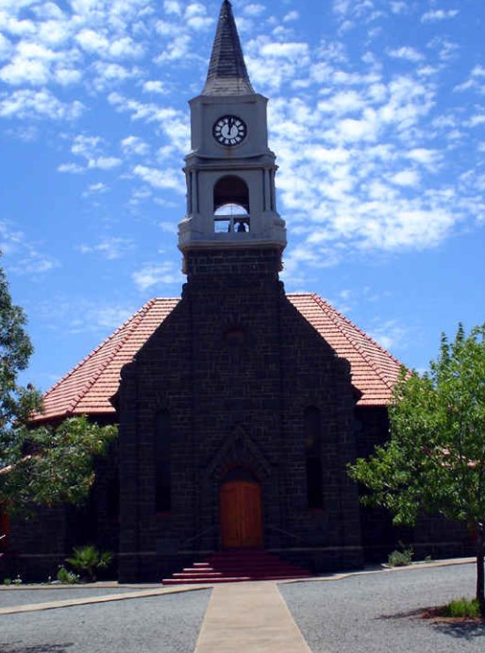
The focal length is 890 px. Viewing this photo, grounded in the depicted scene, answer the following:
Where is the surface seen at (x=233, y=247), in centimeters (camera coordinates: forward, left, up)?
(2905, 29, 256)

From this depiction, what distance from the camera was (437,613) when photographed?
638 inches

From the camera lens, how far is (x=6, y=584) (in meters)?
28.0

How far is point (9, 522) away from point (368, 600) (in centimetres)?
1540

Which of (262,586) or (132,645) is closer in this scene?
(132,645)

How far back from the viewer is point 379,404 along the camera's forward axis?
97.4 ft

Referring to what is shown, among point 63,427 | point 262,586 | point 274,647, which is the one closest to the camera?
point 274,647

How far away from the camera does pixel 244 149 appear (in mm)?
30152

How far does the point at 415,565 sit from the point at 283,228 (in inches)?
450

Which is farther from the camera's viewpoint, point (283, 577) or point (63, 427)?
point (283, 577)

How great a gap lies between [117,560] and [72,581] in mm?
1543

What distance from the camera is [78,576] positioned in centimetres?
2791

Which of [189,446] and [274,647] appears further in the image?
[189,446]

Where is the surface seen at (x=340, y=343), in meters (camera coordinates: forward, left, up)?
(32.77, -3.59, -0.64)

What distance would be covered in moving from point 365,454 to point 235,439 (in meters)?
5.01

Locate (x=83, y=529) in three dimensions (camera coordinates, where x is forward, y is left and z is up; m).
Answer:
(29.26, 5.20, -6.65)

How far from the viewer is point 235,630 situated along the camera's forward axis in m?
14.9

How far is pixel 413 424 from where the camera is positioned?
1664 cm

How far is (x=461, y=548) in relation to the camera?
29.5 meters

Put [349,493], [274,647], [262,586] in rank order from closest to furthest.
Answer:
[274,647]
[262,586]
[349,493]

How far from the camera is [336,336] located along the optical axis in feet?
109

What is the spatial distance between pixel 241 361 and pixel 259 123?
8353 millimetres

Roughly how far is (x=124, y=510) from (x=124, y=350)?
305 inches
